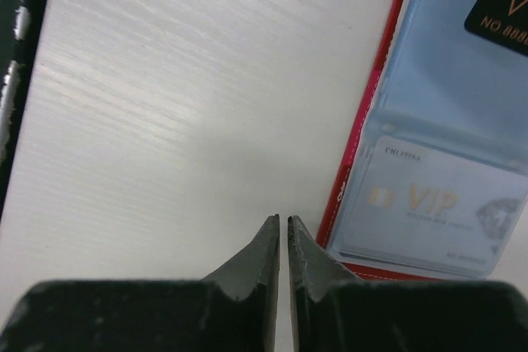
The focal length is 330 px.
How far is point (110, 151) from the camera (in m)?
0.14
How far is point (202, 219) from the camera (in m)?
0.15
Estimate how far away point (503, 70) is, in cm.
14.4
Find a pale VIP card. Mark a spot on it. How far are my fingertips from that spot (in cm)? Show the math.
Where the fingertips would meet: at (282, 221), depth ≈ 15.0 cm
Pale VIP card: at (432, 215), depth ≈ 16.0 cm
Ahead = object depth - fingertip depth = 16.0 - 15.0 = 1.0 cm
Right of the fingertips ≈ 7.3 cm
Down from the fingertips ≈ -0.2 cm
Total distance = √(ahead² + right² + down²) = √(1.0² + 7.3² + (-0.2)²) = 7.4 cm
